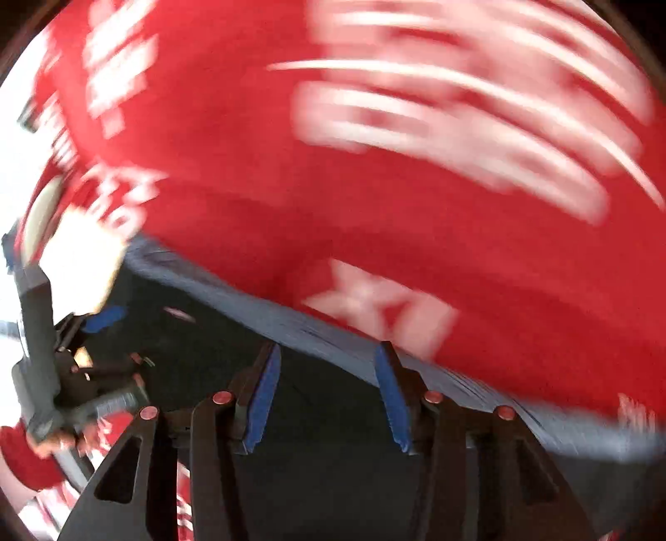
Q1. Find the distance between the spot at pixel (325, 458) and the camera. Tell me briefly.
A1. Looks like 16.5 cm.

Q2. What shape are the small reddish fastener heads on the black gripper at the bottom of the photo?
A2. Round

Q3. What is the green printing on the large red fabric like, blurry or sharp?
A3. The printing on the red fabric is white, not green, and it looks blurry.

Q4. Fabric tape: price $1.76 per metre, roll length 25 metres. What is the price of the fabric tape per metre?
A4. The fabric tape costs $1.76 per metre.

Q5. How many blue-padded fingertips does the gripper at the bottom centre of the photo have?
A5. It has two blue-padded fingertips.

